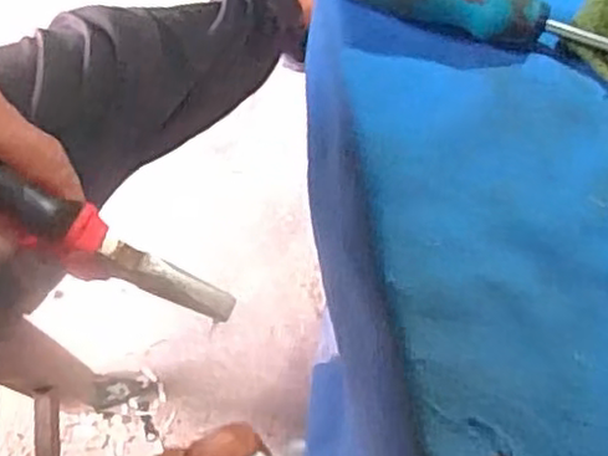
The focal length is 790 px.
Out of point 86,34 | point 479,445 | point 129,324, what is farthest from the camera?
point 129,324

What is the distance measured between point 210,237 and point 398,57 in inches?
26.36

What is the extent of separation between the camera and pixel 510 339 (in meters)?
0.306

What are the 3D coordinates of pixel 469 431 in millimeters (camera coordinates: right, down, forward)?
(62, 76, 295)

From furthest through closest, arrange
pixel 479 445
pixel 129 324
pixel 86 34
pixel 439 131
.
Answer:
pixel 129 324
pixel 86 34
pixel 439 131
pixel 479 445

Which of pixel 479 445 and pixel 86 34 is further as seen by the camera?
pixel 86 34

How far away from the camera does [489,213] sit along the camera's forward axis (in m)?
0.322

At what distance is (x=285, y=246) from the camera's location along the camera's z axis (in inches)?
38.74

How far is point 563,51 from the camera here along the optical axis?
348 millimetres

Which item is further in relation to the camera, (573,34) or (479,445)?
(573,34)

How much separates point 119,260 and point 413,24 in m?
0.163

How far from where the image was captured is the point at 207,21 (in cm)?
81.4

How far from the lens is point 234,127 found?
3.410ft

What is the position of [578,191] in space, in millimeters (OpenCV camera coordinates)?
(114, -15, 327)

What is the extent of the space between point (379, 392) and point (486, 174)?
0.339ft

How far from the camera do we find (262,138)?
1.098 metres

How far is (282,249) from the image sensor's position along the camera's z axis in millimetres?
983

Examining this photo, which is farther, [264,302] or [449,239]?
[264,302]

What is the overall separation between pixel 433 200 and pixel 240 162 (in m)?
0.738

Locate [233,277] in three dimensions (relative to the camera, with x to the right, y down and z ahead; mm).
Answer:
(-88, 61, 979)

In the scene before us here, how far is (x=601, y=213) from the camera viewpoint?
326 mm

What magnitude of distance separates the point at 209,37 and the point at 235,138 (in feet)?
0.816

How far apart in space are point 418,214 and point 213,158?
2.307 feet
